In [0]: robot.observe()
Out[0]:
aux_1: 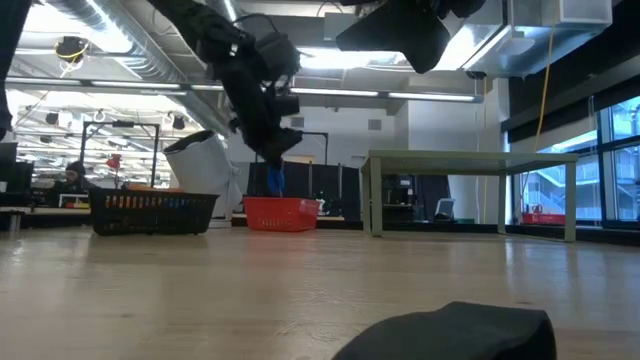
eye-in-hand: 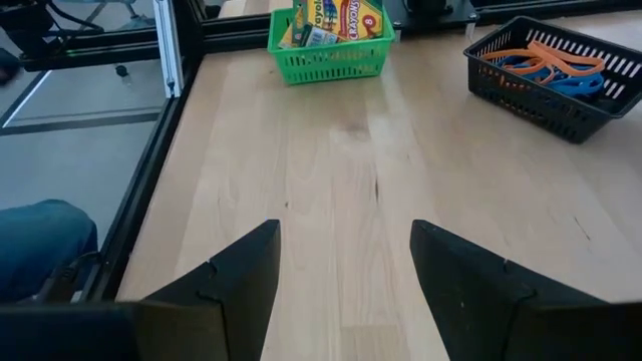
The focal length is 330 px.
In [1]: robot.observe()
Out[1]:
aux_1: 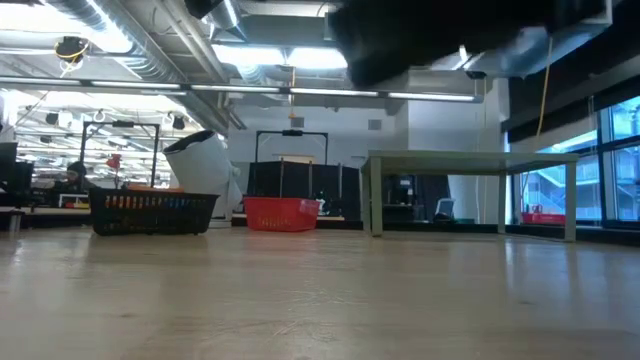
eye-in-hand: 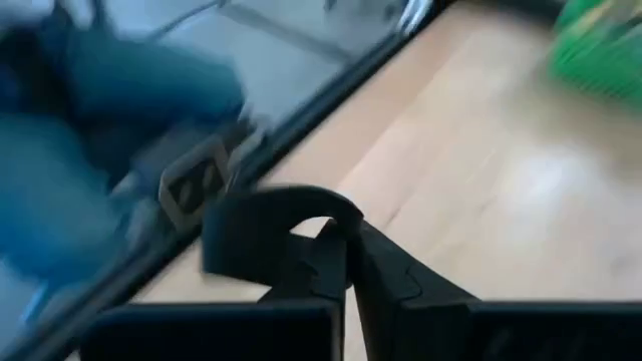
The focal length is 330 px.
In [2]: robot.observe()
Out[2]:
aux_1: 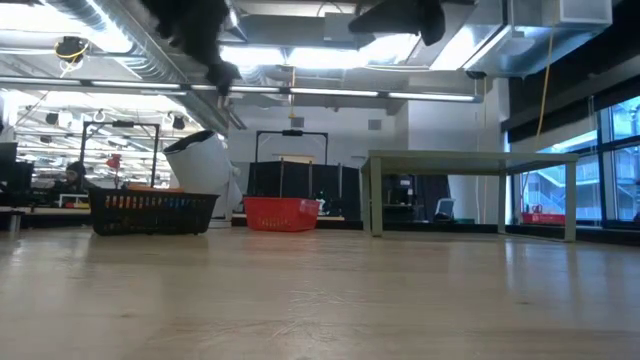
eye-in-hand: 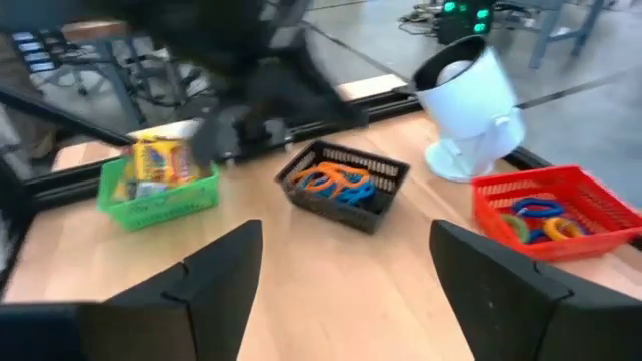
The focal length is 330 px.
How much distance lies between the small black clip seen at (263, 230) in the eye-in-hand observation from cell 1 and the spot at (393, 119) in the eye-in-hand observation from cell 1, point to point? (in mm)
Around 211 mm.
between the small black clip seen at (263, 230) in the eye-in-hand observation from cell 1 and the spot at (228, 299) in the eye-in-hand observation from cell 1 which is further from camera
The spot at (228, 299) in the eye-in-hand observation from cell 1.
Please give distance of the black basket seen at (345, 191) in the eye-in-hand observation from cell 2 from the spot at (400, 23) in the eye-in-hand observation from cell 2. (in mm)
Around 4264 mm.
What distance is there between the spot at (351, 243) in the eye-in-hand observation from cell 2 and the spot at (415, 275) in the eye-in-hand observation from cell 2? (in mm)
Around 86 mm.
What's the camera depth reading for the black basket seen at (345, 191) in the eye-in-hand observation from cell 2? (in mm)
Around 427 mm.
